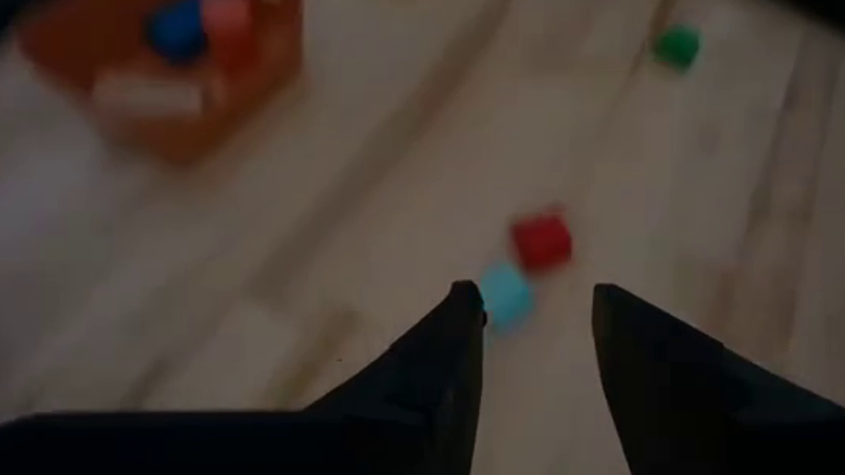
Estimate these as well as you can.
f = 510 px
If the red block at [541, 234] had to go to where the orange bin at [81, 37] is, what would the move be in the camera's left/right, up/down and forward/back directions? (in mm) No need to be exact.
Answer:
288 left / 123 up / 18 back
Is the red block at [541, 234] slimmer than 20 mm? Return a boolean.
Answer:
False
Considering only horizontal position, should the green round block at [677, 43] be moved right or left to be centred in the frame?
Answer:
left
